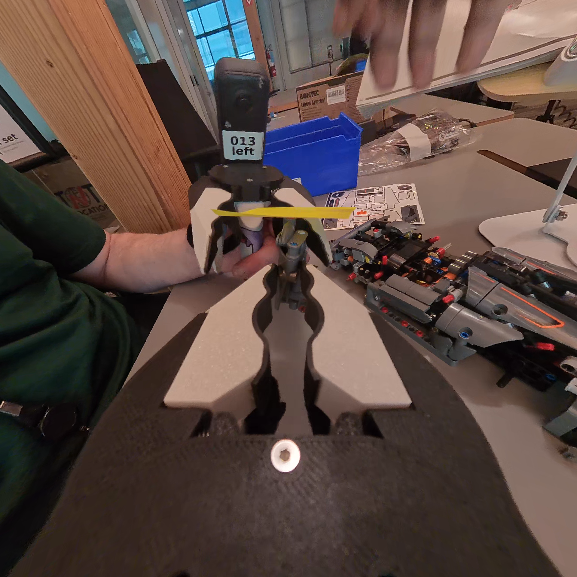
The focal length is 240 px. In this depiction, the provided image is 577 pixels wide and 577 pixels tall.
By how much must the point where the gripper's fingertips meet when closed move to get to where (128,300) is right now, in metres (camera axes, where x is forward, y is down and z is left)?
(0.282, 0.036, 0.288)

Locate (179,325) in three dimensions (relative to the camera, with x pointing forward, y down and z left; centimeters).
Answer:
(31.3, 4.8, 14.1)

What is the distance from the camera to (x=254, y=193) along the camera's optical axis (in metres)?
0.231

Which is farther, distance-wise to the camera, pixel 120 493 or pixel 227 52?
pixel 227 52

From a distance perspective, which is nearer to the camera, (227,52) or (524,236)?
(524,236)

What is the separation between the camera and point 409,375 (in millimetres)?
71

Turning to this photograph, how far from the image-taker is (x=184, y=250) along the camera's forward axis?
1.161 ft

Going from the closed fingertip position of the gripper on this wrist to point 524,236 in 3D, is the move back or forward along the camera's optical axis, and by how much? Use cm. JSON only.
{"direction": "forward", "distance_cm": 13.8}

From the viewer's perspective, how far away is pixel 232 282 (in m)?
0.357

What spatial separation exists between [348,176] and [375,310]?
33.1 cm

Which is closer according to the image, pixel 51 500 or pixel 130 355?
pixel 51 500

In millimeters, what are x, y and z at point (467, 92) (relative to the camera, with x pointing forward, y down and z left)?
(1912, -1551, -1411)

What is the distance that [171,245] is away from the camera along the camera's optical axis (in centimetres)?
36.0

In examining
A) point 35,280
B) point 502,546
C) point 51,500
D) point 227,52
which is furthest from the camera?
point 227,52

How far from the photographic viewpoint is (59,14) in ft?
1.364

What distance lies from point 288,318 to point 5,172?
0.359 metres

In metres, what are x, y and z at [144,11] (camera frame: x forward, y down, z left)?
(3.313, -3.790, 1.976)

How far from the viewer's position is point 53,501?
0.726ft

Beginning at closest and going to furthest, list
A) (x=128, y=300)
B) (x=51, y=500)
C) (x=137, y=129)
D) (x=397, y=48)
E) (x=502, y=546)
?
(x=502, y=546) → (x=397, y=48) → (x=51, y=500) → (x=128, y=300) → (x=137, y=129)

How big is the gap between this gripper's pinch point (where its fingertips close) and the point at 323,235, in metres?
0.045

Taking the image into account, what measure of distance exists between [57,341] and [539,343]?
0.408 metres

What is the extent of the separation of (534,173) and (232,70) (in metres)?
0.495

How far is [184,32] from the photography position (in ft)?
13.962

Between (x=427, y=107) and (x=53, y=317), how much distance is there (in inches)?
44.29

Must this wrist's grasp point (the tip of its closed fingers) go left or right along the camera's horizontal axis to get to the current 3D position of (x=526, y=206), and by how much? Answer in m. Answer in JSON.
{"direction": "right", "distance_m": 0.330}

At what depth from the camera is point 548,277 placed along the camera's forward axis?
174 millimetres

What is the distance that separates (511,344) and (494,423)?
59 mm
